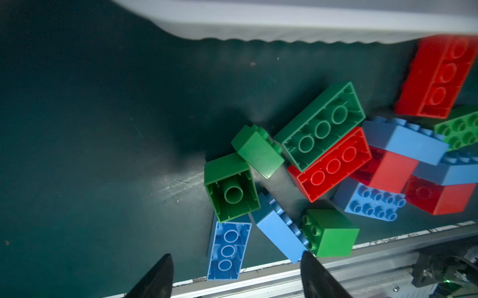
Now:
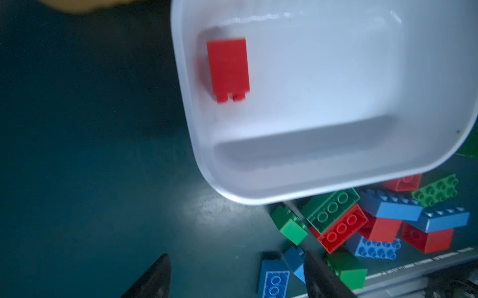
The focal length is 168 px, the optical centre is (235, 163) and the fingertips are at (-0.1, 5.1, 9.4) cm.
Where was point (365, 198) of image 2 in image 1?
[370, 125]
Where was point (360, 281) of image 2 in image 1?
[346, 248]
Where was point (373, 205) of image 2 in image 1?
[383, 133]
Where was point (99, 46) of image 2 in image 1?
out of view
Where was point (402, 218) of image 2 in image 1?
[419, 158]
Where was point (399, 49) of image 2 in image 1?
out of view
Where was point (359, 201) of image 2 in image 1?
[363, 124]
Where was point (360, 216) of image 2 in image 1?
[361, 151]
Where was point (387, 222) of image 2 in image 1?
[399, 160]
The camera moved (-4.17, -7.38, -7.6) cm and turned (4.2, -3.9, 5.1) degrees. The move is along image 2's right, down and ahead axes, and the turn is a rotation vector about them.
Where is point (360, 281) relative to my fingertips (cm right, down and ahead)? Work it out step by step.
In image 1: (346, 248)
Lens distortion: small, but non-square pixels can throw off triangulation
Depth by eye ≈ 23.2 cm
Right of the camera ≈ 17.3 cm
Down from the camera ≈ 15.3 cm
Offset = (right, down, depth) − fingertips = (17.3, 15.3, 23.2) − (-0.1, 5.1, 9.4) = (17.4, 10.2, 13.8) cm
Between the fingers? no
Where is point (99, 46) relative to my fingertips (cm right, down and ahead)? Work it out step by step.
In image 1: out of view, so can't triangulate
Depth by eye ≈ 15.0 cm
Right of the camera ≈ -12.1 cm
Down from the camera ≈ -9.8 cm
Offset = (right, down, depth) − fingertips = (-12.1, -9.8, 15.0) − (-0.1, 5.1, 9.4) = (-12.0, -14.9, 5.6) cm
Between the fingers? no
